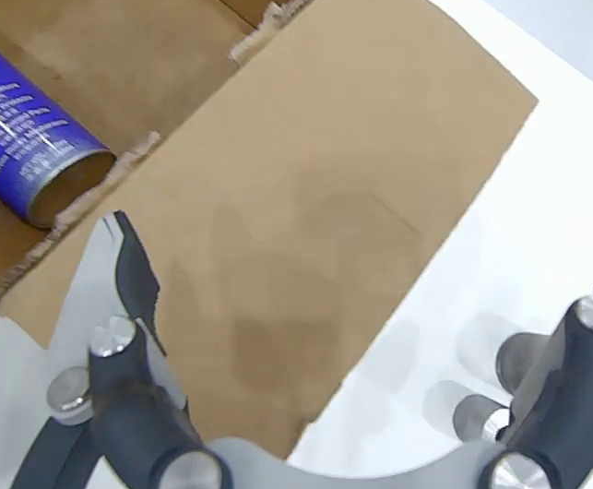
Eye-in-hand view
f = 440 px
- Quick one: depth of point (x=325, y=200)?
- 0.193 m.
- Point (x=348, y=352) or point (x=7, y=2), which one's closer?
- Point (x=348, y=352).
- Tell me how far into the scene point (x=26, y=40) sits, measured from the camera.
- 0.359 m.
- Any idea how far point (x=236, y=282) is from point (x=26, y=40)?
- 0.309 m.
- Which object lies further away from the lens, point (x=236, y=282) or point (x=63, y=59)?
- Point (x=63, y=59).
